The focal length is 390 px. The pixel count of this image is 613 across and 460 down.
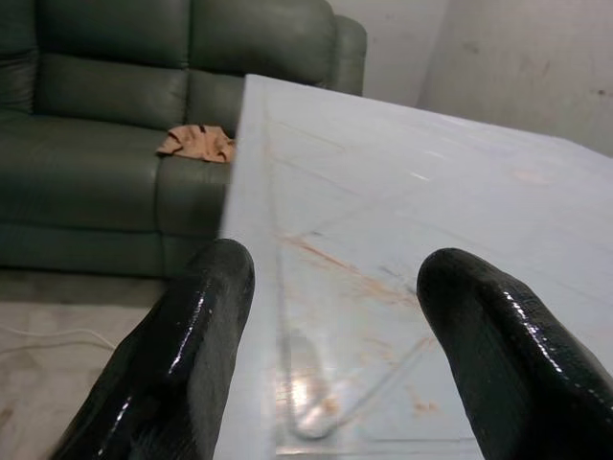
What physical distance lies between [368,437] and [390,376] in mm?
34

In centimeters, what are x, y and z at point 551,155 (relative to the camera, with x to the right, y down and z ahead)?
(44.2, -13.2, 70.5)

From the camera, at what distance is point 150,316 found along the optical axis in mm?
68

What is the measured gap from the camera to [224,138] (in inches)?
44.97

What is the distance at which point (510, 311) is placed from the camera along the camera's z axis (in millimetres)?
68

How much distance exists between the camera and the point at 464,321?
0.08 metres

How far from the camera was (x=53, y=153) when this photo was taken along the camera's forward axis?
903 millimetres

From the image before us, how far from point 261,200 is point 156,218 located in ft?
2.44

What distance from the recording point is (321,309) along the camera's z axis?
0.20 metres

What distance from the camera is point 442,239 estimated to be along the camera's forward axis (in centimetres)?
30.6

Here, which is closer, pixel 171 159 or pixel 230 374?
pixel 230 374

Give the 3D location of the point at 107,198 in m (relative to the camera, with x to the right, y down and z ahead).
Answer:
(-0.474, -0.069, 0.914)

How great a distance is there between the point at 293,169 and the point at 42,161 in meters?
0.79

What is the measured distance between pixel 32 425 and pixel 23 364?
0.14m

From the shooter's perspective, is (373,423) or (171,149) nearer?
(373,423)

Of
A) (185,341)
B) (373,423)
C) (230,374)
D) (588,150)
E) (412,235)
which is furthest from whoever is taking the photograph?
(588,150)

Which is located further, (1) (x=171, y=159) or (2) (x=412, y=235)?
(1) (x=171, y=159)

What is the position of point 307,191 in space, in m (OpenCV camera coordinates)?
(-0.001, -0.032, 0.337)

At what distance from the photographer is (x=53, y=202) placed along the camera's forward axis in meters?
0.90

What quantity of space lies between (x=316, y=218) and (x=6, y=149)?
0.92m

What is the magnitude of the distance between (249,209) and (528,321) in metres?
0.24

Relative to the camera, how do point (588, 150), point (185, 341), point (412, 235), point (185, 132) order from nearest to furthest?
point (185, 341) < point (412, 235) < point (588, 150) < point (185, 132)

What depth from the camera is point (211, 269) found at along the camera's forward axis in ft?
0.27
